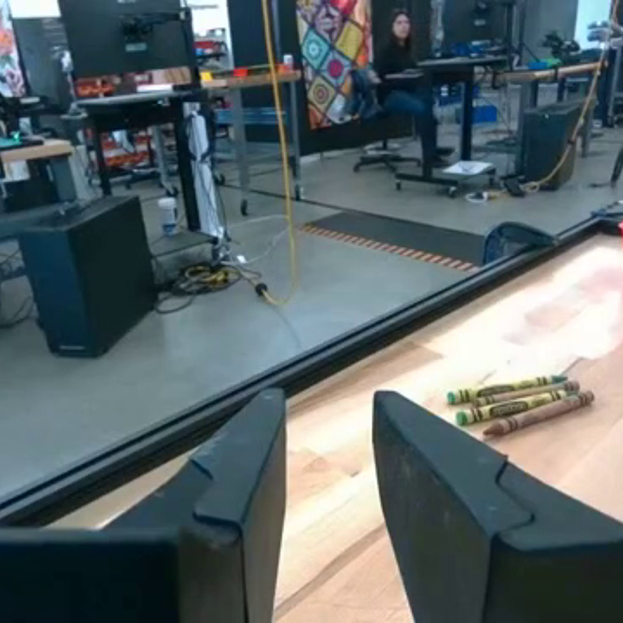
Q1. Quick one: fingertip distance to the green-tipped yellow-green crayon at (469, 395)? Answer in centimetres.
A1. It's 31.4 cm.

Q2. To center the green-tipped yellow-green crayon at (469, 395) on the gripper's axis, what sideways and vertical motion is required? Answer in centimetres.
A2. Go 12.3 cm right and 13.2 cm down.

